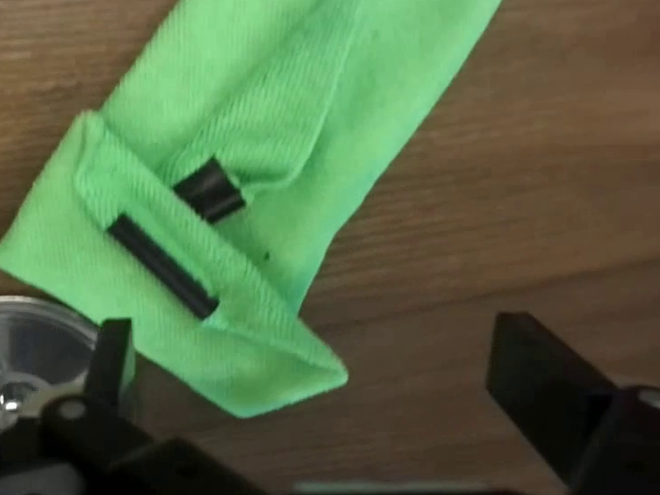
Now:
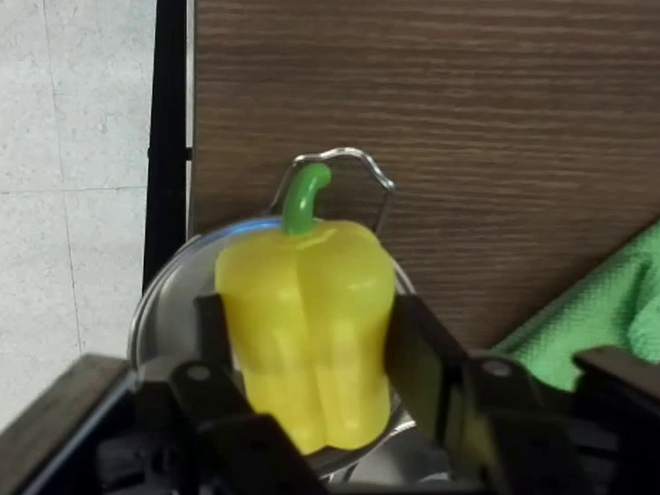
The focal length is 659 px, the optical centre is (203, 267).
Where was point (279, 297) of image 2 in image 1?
out of view
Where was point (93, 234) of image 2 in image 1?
out of view
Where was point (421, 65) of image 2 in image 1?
out of view
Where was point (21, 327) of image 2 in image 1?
out of view
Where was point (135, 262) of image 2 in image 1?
out of view
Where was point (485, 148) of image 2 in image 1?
out of view
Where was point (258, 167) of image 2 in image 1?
out of view
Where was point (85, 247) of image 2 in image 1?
out of view
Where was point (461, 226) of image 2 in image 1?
out of view
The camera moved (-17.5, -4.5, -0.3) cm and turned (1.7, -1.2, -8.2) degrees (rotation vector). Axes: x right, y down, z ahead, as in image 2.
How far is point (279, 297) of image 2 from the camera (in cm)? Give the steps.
Match in image 1: out of view, so can't triangulate
Depth by eye ≈ 15.6 cm
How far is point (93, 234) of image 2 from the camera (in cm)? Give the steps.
Match in image 1: out of view, so can't triangulate
Depth by eye ≈ 92.5 cm
